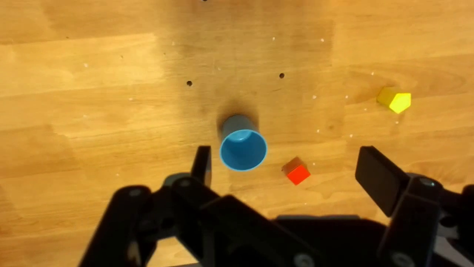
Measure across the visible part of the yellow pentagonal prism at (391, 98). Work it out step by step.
Actual size ≈ 6.0 cm
Endpoints: (378, 93), (410, 105)
Size in the image = √((410 − 378)² + (105 − 93)²) = 34 px
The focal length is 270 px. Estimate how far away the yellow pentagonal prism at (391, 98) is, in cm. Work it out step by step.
Distance from the camera = focal length × actual size ÷ size in the image = 270 × 6.0 ÷ 34 = 47.6 cm
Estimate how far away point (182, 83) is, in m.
0.467
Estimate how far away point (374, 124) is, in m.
0.538
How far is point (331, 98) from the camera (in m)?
0.505
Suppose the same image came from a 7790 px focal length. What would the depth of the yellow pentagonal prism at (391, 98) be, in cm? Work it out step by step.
Distance from the camera = focal length × actual size ÷ size in the image = 7790 × 6.0 ÷ 34 = 1374.7 cm
